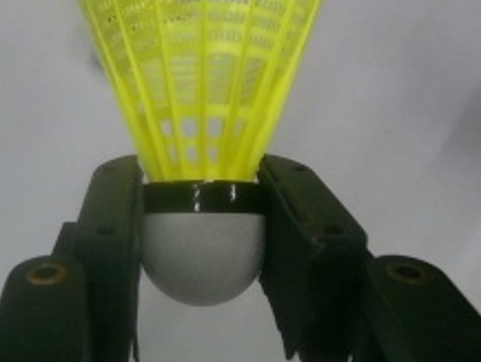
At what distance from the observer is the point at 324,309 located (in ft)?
0.261

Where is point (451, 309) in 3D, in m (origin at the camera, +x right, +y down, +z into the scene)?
(0.027, 0.017, 0.070)

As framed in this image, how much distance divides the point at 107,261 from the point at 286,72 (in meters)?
0.042

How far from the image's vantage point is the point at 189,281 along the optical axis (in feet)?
0.285

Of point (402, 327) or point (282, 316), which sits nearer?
point (402, 327)

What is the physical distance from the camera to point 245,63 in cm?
7.5

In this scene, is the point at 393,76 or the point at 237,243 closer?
the point at 237,243

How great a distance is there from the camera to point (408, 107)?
1.136ft

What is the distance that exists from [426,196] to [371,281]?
0.882 ft

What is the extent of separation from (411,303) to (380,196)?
25.0 centimetres

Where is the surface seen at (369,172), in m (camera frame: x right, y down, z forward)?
(0.077, -0.006, 0.316)

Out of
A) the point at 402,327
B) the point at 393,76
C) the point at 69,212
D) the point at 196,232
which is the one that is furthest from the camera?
the point at 393,76

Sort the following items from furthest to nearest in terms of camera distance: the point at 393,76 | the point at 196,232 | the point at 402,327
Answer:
the point at 393,76
the point at 196,232
the point at 402,327

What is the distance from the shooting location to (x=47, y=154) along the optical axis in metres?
0.239

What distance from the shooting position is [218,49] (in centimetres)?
7.3

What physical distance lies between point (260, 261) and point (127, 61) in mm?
43

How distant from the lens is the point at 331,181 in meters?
0.303

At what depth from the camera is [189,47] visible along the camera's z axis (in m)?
0.072

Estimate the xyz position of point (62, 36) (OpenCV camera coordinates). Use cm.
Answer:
(-10.3, -8.4, 26.4)

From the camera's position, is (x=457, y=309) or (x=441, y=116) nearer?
(x=457, y=309)

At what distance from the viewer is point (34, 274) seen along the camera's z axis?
68 mm

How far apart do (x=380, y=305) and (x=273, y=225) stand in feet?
0.078

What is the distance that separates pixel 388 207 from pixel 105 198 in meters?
0.255
